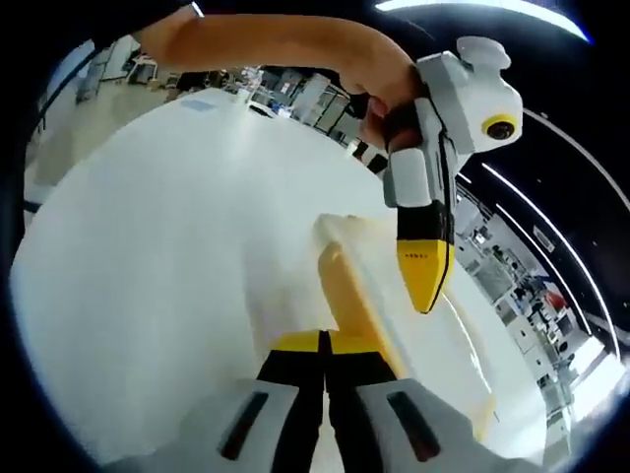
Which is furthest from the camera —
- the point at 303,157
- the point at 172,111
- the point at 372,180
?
the point at 372,180

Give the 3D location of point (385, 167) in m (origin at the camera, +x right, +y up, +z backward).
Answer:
(0.796, 0.996, -2.612)

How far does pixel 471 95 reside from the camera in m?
0.077

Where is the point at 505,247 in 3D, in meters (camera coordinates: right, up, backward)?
(4.968, -0.198, -4.180)

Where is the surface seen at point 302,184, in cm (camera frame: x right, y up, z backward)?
(-4.8, 11.3, -40.9)

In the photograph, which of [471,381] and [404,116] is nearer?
[404,116]

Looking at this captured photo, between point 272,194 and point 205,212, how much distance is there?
0.421 ft

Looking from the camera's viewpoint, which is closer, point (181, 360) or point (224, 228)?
point (181, 360)

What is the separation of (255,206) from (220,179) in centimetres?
6.9

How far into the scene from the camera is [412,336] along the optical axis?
229 mm

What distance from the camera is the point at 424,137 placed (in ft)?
0.309

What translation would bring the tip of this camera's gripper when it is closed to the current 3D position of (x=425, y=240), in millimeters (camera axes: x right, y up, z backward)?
(43, 55, 23)

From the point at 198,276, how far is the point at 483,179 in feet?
21.210

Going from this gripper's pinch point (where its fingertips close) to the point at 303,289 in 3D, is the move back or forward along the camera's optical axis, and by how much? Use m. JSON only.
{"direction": "forward", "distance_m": 0.068}

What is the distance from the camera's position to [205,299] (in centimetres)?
12.9

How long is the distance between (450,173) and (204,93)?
119.5cm

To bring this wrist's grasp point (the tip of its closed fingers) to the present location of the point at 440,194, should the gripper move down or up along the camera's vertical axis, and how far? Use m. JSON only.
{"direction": "up", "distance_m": 0.081}

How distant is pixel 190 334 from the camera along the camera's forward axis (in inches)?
4.04

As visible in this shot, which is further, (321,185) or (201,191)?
(321,185)

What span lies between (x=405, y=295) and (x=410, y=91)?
0.902ft

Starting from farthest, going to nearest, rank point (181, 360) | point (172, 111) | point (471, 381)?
point (172, 111) > point (471, 381) > point (181, 360)

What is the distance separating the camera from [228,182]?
26.1 centimetres

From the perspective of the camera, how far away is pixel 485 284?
62.69 inches

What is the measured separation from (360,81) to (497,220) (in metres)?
6.632

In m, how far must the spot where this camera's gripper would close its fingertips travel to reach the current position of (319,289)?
0.083

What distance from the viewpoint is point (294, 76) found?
479.8cm

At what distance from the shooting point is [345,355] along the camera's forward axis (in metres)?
0.081
